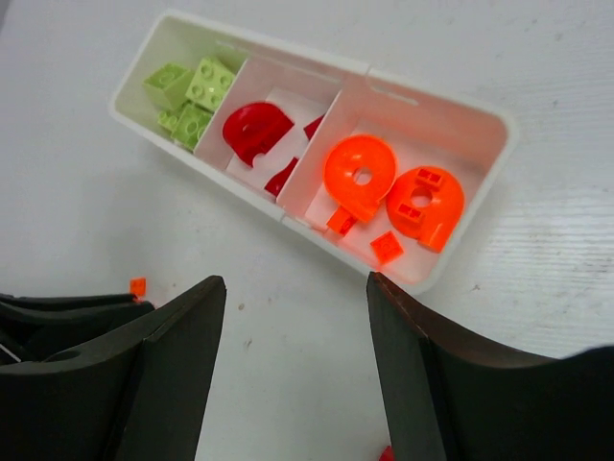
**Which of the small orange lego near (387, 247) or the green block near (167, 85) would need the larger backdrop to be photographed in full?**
The green block.

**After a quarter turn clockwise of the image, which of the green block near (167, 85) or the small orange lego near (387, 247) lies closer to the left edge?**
The small orange lego.

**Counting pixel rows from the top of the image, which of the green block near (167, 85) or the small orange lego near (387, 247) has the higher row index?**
The small orange lego.

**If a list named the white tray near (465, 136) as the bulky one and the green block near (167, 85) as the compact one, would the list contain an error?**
No.

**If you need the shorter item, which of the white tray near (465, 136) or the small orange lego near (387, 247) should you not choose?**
The white tray.

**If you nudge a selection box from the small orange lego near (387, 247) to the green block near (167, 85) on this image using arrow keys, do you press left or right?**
Left.

